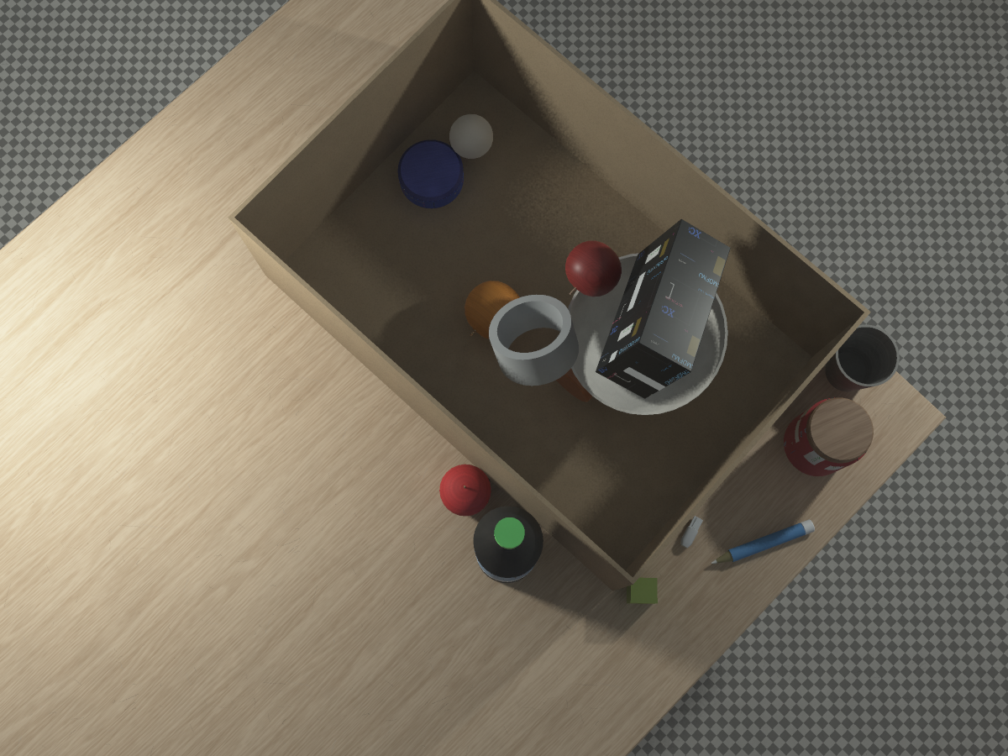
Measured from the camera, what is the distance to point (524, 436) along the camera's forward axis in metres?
1.48

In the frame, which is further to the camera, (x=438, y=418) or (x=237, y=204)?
(x=237, y=204)

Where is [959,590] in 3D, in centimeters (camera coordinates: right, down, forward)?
(81.9, 38.3, 210.0)

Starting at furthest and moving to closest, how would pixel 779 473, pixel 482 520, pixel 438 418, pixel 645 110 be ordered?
pixel 645 110 > pixel 779 473 > pixel 438 418 > pixel 482 520

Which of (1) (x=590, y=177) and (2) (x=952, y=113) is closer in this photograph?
(1) (x=590, y=177)

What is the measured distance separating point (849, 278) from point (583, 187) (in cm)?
87.6

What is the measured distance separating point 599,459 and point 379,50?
63.0cm

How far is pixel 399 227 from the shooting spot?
5.026 ft

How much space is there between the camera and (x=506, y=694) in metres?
1.41

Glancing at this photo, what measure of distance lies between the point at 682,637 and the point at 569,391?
33.2 centimetres

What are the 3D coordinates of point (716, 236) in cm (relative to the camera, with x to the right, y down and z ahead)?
(25.9, -17.2, 141.9)

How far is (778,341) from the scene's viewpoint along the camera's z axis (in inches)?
59.17

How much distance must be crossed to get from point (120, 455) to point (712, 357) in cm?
74.4

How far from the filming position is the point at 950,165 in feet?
7.45

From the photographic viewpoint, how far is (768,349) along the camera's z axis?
1.50 m

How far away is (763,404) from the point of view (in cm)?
148.5

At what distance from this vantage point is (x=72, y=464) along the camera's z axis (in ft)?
4.81
